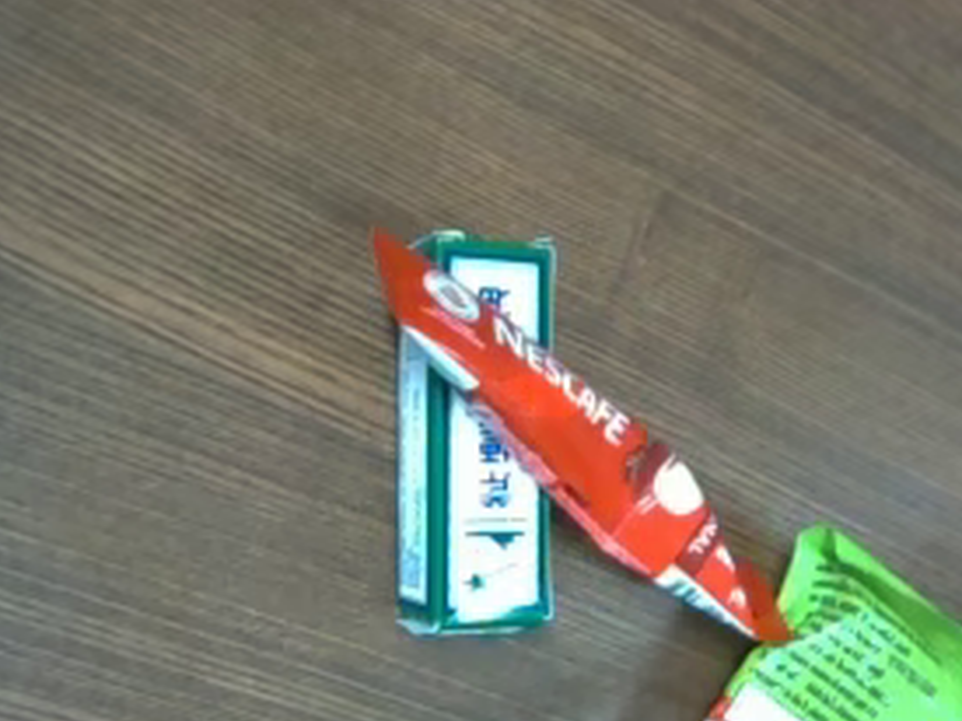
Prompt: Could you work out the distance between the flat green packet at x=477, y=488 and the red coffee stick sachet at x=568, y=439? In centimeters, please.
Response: ~2.6 centimeters

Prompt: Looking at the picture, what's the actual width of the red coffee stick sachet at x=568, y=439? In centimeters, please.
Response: roughly 2.8 centimeters

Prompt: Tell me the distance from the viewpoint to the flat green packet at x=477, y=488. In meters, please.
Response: Roughly 0.272 meters.

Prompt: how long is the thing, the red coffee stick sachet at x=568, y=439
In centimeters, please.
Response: It comes to about 15.3 centimeters.

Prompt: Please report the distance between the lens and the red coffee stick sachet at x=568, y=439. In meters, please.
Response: The camera is 0.278 meters from the red coffee stick sachet at x=568, y=439.

